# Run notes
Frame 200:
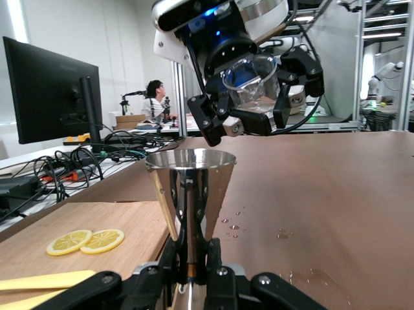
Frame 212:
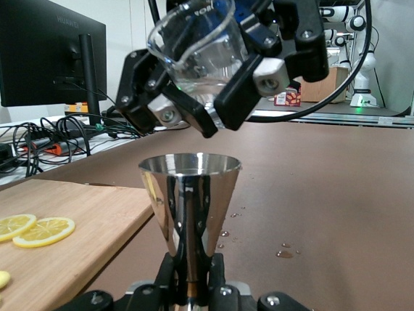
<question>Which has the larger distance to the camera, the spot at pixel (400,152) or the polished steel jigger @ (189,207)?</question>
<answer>Looks like the spot at pixel (400,152).</answer>
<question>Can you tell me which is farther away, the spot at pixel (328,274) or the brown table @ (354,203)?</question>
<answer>The brown table @ (354,203) is more distant.</answer>
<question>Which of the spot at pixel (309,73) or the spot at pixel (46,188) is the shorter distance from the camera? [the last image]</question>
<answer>Pretty sure it's the spot at pixel (309,73).</answer>
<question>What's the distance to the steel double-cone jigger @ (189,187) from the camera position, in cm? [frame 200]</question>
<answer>11.1 cm.</answer>
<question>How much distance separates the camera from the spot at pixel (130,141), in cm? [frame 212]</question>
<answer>The depth is 88.5 cm.</answer>
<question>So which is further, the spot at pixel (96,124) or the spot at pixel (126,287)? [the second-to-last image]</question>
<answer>The spot at pixel (96,124), by depth.</answer>
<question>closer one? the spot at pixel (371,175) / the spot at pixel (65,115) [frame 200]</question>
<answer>The spot at pixel (371,175) is closest.</answer>
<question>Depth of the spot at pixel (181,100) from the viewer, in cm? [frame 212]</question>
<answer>Approximately 18.8 cm.</answer>
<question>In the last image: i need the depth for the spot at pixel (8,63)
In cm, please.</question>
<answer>Depth: 75.4 cm.</answer>
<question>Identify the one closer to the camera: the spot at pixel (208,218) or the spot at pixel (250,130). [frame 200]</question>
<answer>The spot at pixel (208,218) is closest.</answer>
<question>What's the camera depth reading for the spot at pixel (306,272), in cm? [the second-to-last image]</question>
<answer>Its depth is about 29.4 cm.</answer>
